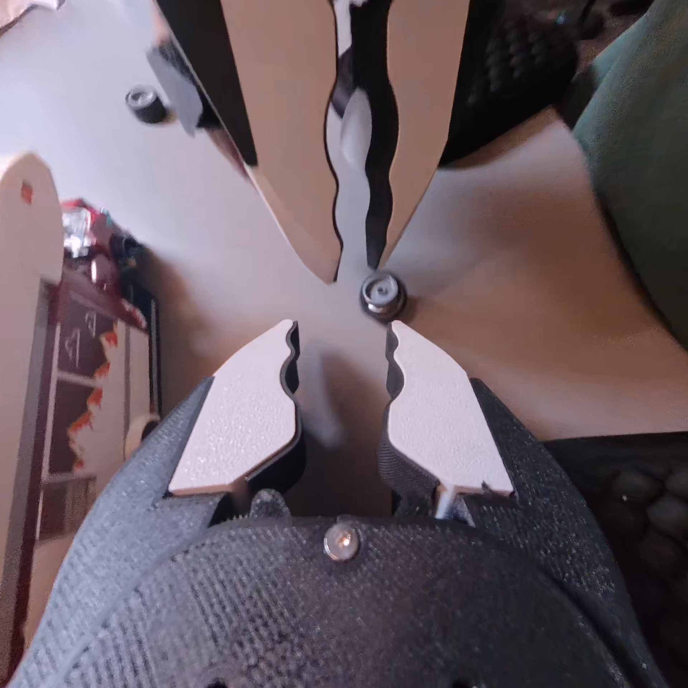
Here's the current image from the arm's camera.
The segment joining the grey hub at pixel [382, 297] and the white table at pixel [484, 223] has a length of 90 mm.
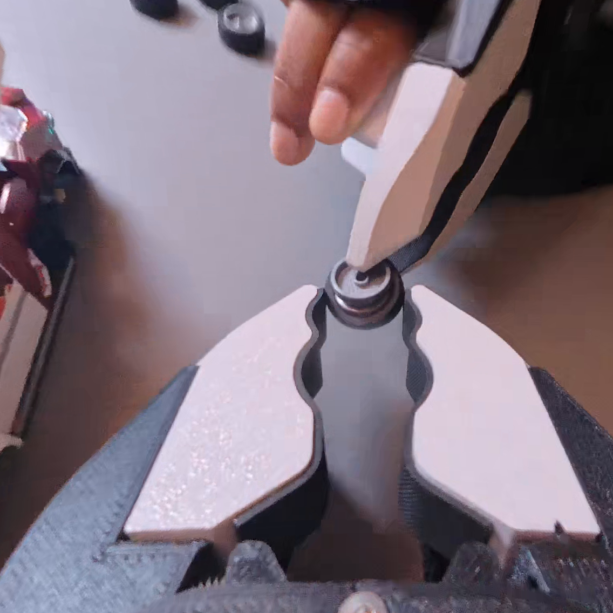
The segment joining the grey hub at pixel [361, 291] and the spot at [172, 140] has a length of 134 mm.
